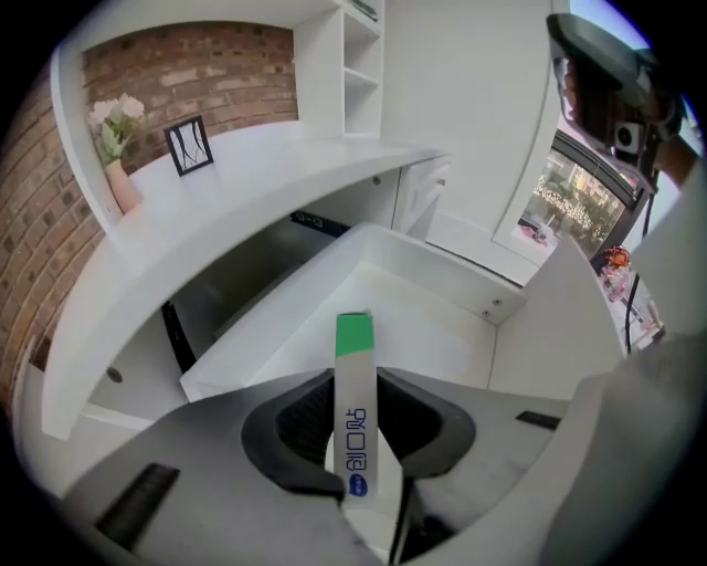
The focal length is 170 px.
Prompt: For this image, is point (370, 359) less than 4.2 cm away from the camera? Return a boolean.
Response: false

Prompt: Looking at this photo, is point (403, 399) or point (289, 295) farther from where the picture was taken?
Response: point (289, 295)

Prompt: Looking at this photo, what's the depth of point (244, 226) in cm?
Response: 6.3 cm

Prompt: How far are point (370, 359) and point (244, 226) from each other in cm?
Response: 9.7 cm

